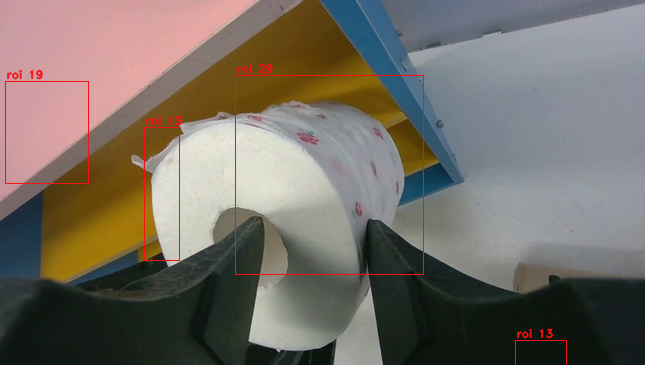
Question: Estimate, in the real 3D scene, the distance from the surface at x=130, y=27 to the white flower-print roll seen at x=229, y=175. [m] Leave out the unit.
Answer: 0.093

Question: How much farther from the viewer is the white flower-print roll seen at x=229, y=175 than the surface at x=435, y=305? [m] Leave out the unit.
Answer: 0.078

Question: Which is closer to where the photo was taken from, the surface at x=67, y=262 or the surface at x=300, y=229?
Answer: surface at x=300, y=229

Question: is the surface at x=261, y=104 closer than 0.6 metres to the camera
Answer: Yep

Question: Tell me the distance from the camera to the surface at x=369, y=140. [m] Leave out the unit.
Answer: 0.178

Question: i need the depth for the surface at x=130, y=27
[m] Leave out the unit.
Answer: 0.159

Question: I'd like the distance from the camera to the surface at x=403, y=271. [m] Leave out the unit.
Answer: 0.085

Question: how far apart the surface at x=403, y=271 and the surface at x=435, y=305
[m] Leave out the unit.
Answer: 0.023

